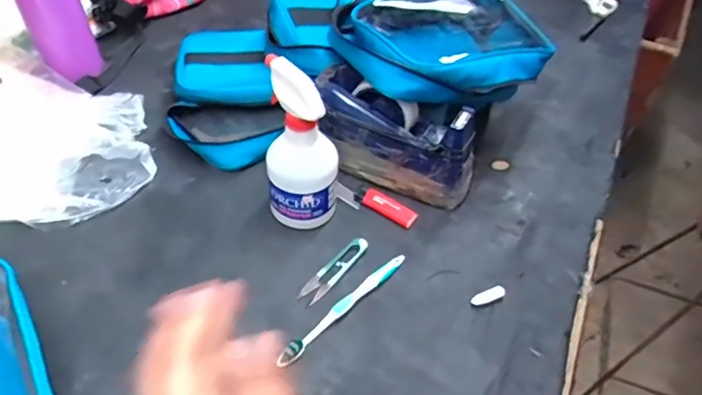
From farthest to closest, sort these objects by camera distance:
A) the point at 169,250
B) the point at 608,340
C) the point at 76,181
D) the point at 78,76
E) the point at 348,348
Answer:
the point at 608,340 → the point at 78,76 → the point at 76,181 → the point at 169,250 → the point at 348,348

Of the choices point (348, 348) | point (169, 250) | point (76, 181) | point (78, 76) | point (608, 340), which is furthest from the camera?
point (608, 340)

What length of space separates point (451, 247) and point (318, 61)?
29.5 centimetres

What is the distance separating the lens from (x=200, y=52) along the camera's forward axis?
754 millimetres

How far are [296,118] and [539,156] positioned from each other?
1.228 ft

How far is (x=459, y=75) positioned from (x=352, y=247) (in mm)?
226

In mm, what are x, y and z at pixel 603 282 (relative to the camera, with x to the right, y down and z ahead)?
(715, 241, 1453)

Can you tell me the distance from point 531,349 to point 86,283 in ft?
1.519

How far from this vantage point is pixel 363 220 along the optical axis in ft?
2.026

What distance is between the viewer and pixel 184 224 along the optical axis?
1.951ft

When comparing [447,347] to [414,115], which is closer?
[447,347]

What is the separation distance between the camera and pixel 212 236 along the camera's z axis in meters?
0.585

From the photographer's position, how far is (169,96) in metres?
0.741

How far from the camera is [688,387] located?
134.9 centimetres

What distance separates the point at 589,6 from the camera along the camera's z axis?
0.962 meters

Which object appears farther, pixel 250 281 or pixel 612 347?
pixel 612 347

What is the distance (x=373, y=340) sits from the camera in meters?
0.515

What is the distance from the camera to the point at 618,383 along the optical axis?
1272 millimetres

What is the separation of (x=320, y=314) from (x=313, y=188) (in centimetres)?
13.2

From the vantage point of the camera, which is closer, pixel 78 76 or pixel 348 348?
pixel 348 348

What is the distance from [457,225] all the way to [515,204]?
0.280ft

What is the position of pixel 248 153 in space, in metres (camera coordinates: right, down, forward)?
(-0.128, -0.055, 0.639)

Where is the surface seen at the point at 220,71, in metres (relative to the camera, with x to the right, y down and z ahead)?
(-0.184, -0.178, 0.723)
